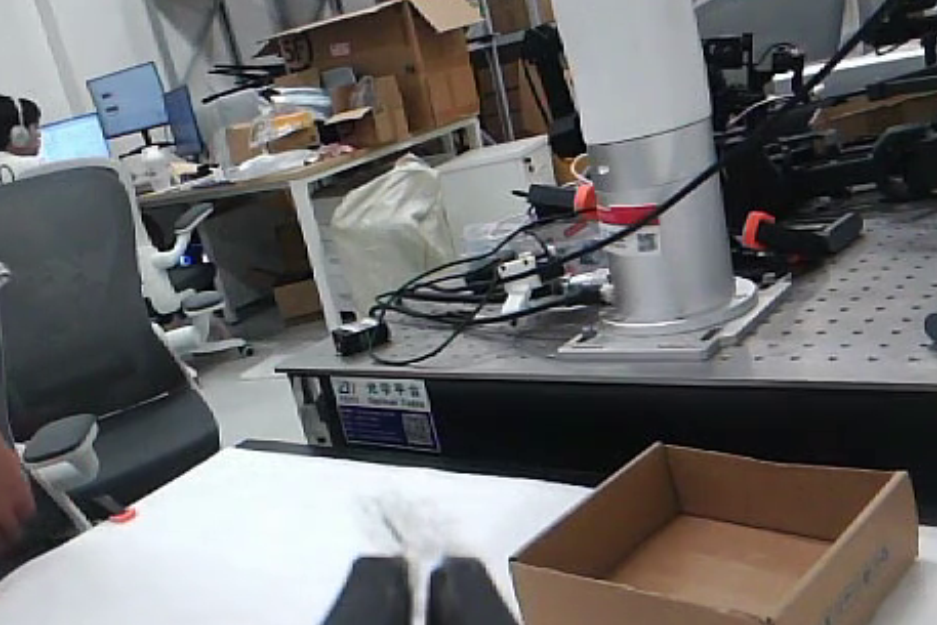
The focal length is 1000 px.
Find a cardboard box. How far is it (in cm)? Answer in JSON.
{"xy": [718, 574], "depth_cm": 56.9}
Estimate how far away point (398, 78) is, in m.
3.71
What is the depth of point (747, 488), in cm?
60.0
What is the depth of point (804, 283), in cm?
84.8
